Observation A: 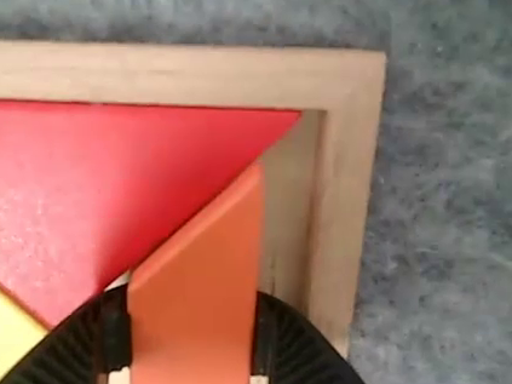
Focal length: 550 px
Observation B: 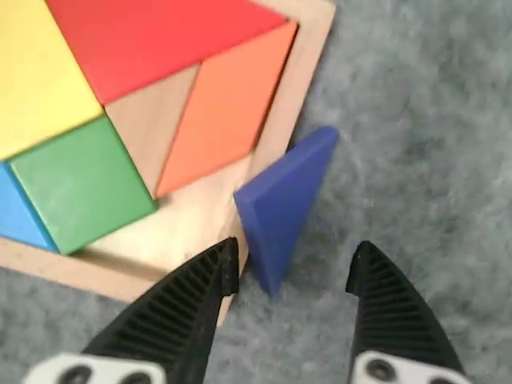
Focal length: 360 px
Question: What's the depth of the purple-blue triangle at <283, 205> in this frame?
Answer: The purple-blue triangle at <283, 205> sits about 13.1 centimeters away.

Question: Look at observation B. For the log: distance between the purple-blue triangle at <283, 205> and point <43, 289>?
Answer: About 9.7 centimeters apart.

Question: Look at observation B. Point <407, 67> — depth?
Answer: Its depth is about 14.2 centimeters.

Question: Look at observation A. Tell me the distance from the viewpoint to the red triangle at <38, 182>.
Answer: About 11.0 centimeters.

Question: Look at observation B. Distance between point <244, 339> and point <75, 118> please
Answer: Somewhere around 10.7 centimeters.

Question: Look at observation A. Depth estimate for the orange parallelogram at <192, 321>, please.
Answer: Close to 11.2 centimeters.

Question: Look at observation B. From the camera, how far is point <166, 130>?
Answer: Approximately 13.1 centimeters.

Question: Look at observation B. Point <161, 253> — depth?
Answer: Depth: 13.9 centimeters.

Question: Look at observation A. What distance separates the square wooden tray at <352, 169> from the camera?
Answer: That's 10.9 centimeters.

